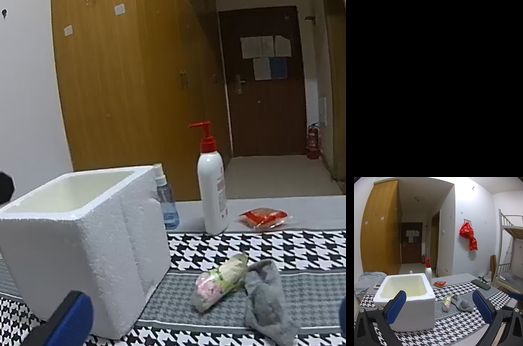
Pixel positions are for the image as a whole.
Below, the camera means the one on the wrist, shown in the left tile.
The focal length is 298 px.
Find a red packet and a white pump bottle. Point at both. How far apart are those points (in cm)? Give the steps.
Red packet: pixel (264, 218), depth ≈ 53.5 cm
White pump bottle: pixel (214, 189), depth ≈ 51.2 cm
Gap in the image plane ≈ 10.4 cm
Depth gap = 53.5 − 51.2 = 2.3 cm
Total distance = √(gap in the image plane² + depth gap²) = √(10.4² + 2.3²) = 10.7 cm
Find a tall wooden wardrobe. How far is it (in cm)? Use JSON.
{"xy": [128, 39], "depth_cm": 136.5}
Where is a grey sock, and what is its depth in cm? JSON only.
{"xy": [268, 305], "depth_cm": 30.1}
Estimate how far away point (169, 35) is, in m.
1.79
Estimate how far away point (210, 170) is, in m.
0.50
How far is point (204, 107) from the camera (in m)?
2.71
